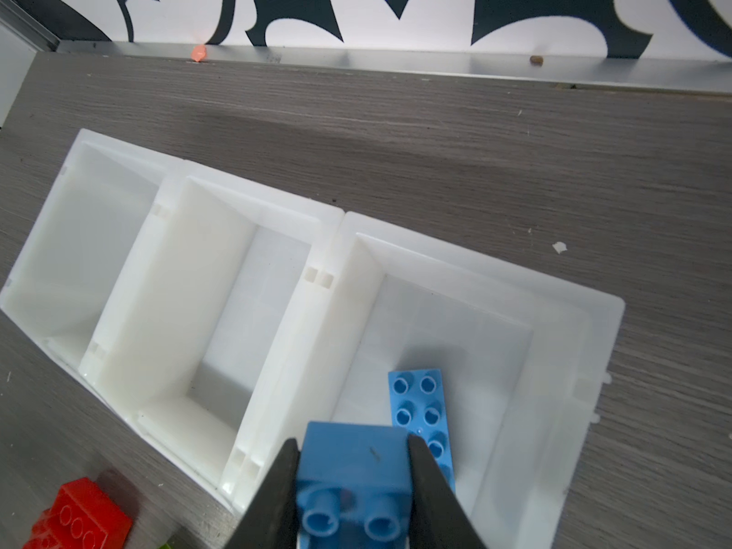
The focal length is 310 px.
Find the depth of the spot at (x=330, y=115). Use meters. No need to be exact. 0.27 meters
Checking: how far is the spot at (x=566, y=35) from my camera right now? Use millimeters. 238 millimeters
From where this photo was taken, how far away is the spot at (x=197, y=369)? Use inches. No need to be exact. 10 inches
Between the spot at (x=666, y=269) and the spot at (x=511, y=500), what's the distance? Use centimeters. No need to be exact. 16 centimeters
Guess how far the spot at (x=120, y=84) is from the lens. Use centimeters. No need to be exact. 37 centimeters
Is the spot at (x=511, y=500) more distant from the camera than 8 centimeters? yes
